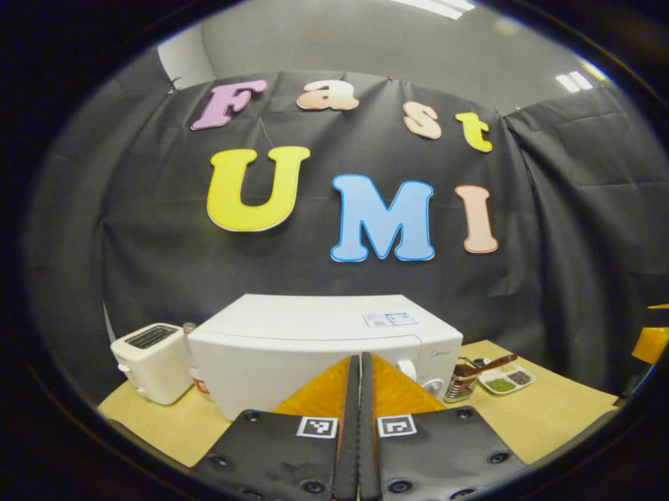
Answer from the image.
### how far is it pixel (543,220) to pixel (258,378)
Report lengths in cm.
126.5 cm

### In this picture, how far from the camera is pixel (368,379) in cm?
10.4 cm

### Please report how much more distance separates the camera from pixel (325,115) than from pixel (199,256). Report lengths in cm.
11.3 cm

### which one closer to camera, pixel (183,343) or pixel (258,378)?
Pixel (258,378)

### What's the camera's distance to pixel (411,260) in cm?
70.7 cm

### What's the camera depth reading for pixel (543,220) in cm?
71.3 cm

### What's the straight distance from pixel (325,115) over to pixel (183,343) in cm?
99.7 cm

